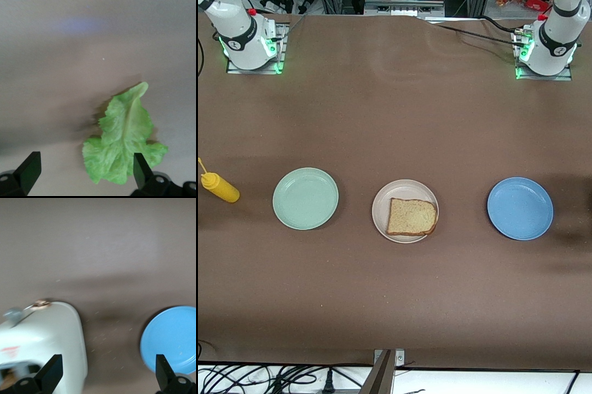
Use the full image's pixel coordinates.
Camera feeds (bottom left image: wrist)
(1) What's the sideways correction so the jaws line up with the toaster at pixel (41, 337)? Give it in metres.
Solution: 0.108 m left, approximately.
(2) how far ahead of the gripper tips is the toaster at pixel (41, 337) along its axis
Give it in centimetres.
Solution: About 7.2 cm, forward only.
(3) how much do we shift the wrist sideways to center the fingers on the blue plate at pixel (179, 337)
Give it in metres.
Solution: 0.172 m right to line up with the blue plate at pixel (179, 337).
